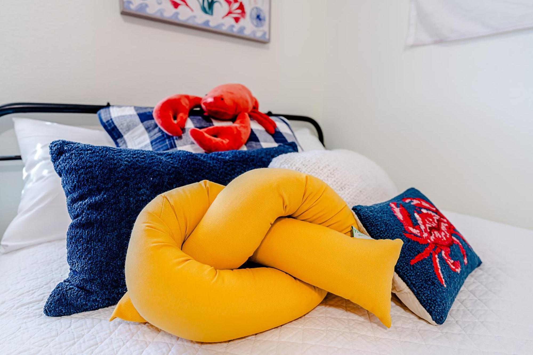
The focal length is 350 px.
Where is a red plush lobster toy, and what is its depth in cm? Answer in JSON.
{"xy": [218, 110], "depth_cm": 102.9}
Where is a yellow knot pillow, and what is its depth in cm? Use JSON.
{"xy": [256, 232], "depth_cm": 59.4}
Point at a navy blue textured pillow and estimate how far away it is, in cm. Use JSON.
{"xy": [118, 207], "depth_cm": 65.1}
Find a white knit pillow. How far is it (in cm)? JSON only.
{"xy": [343, 174], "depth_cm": 84.1}
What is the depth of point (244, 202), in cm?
59.4
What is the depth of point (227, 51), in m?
1.351
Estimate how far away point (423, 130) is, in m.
1.373
